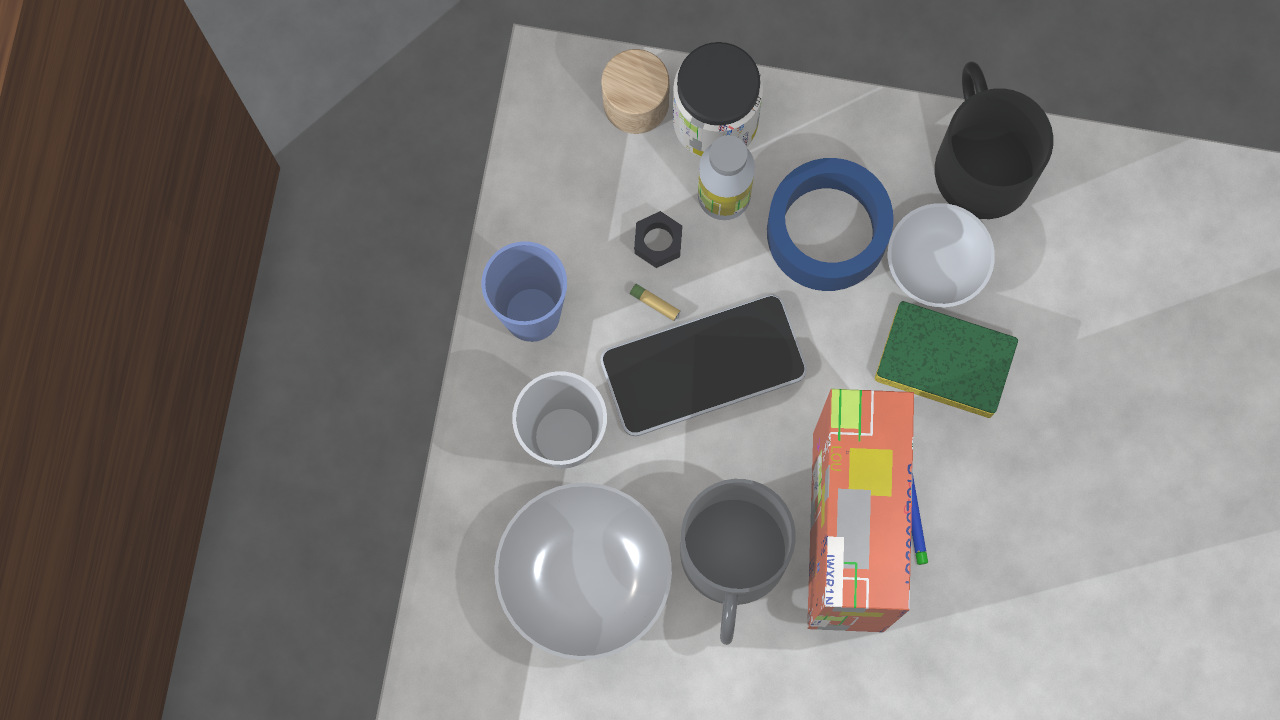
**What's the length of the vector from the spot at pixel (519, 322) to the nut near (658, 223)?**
It comes to 0.18 meters.

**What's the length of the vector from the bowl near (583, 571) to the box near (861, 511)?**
It comes to 0.29 meters.

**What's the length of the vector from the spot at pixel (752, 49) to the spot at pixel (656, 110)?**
It comes to 0.79 meters.

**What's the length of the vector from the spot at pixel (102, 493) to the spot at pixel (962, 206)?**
It comes to 0.83 meters.

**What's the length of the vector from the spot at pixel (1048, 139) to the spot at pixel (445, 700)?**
It comes to 0.67 meters.

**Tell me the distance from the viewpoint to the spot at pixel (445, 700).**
Estimated at 1.88 meters.

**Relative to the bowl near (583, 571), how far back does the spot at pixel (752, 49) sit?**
Approximately 0.80 meters.

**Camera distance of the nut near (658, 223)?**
1.94 meters or so.

